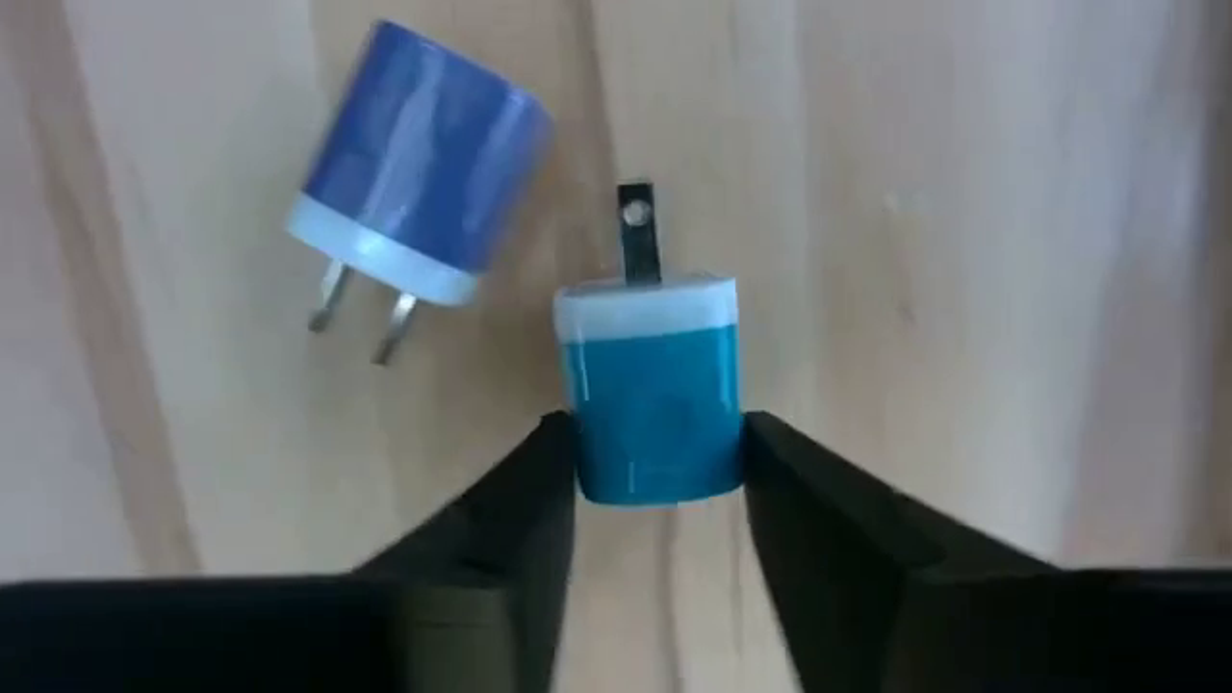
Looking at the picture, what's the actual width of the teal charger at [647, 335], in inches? 1.1 inches
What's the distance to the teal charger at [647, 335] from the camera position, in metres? 0.098 metres
